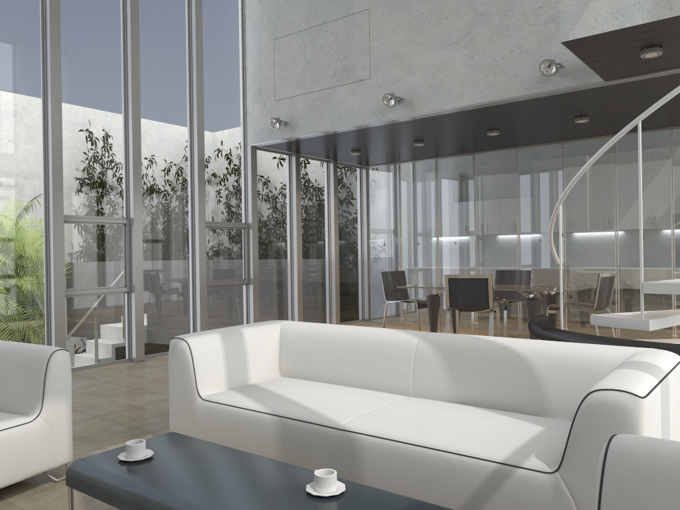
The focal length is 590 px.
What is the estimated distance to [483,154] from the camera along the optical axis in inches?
351

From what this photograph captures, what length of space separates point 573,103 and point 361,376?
4149 millimetres

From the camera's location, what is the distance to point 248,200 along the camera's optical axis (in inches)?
319

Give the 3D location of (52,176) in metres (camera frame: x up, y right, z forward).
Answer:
(0.79, -2.88, 5.90)

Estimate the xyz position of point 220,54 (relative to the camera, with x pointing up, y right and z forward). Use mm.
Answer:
(2665, -1582, 7814)

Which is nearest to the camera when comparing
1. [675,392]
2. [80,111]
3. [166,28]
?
[675,392]

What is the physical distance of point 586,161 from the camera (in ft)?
26.3

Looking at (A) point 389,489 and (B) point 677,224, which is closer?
(A) point 389,489

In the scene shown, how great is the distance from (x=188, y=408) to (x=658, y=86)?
5.03m

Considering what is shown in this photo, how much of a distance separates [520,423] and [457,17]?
4.78m

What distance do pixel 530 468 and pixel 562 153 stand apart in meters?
6.81

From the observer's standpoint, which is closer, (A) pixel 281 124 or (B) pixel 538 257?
(A) pixel 281 124

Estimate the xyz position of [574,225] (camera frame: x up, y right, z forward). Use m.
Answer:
(0.41, 3.23, 8.11)

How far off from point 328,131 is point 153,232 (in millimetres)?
2430

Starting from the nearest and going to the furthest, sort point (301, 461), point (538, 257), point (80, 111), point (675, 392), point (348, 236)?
point (675, 392)
point (301, 461)
point (80, 111)
point (538, 257)
point (348, 236)

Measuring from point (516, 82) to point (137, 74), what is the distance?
415 centimetres

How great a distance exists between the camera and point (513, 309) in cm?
870

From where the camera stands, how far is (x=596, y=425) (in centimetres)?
204

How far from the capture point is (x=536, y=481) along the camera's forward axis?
85.7 inches

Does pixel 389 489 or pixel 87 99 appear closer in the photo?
pixel 389 489

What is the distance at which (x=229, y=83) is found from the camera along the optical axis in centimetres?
793

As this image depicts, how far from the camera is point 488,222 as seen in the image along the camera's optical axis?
8889 mm

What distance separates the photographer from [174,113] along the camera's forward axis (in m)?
7.22
